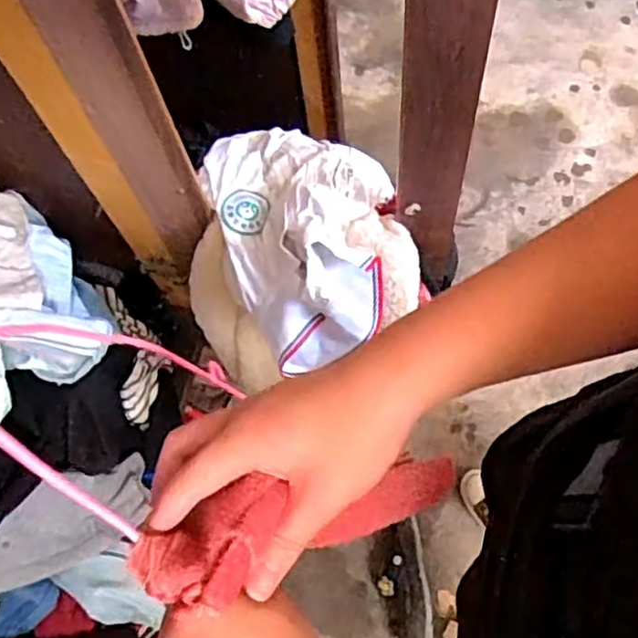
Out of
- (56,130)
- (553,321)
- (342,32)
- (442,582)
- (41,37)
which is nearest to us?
(553,321)

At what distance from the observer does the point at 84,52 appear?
1.892 ft

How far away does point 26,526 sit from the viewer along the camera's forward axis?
0.860 m

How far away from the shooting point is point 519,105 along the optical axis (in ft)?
5.697

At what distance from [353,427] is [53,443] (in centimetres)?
61.8

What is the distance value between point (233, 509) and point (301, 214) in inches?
17.72

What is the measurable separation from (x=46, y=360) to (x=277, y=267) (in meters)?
0.289

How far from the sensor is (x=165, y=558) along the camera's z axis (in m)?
0.367

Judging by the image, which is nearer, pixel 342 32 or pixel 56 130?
pixel 56 130

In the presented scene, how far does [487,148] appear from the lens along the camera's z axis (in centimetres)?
170.6

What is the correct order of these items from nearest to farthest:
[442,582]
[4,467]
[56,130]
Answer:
1. [56,130]
2. [4,467]
3. [442,582]

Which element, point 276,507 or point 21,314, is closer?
point 276,507

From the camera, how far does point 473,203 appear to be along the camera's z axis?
5.357 feet

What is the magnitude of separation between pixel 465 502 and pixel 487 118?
941 mm

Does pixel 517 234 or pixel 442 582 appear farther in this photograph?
pixel 517 234

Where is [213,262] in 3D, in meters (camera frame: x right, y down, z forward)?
(-0.127, -0.068, 0.837)

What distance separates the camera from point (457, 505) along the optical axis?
1.421 meters

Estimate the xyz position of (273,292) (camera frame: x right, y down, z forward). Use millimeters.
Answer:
(-51, -30, 784)

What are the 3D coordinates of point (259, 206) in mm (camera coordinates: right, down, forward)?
(-69, -131, 804)

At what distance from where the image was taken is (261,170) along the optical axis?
32.92 inches

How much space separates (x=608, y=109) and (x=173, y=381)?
1.295 m

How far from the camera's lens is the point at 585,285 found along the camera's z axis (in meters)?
0.358

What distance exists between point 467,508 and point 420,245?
2.463 feet
